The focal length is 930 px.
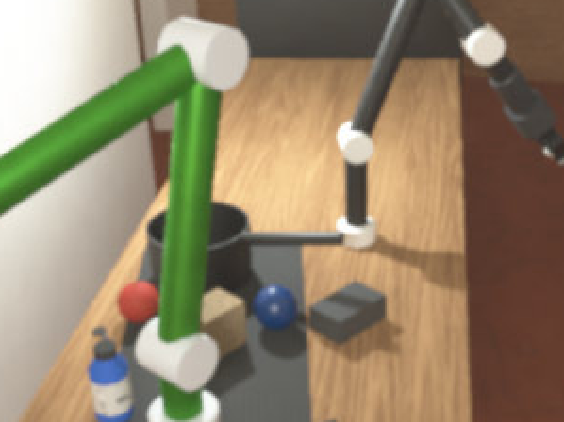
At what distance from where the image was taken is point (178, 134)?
3.419 feet

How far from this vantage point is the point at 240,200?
1.788m

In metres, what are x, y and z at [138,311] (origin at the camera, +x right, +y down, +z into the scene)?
(-0.216, 0.151, 1.389)

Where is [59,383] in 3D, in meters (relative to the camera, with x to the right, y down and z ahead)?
(-0.313, 0.242, 1.299)

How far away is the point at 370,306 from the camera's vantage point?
1.370m

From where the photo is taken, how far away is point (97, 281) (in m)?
2.371

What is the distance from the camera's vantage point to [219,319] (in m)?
1.305

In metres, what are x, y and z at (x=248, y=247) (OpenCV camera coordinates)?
(-0.055, 0.059, 1.491)

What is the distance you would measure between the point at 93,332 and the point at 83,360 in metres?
0.067

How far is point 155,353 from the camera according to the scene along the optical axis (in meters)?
1.116

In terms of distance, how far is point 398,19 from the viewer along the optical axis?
1.438 metres

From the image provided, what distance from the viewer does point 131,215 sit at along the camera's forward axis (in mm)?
2621

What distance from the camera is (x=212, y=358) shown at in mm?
1136
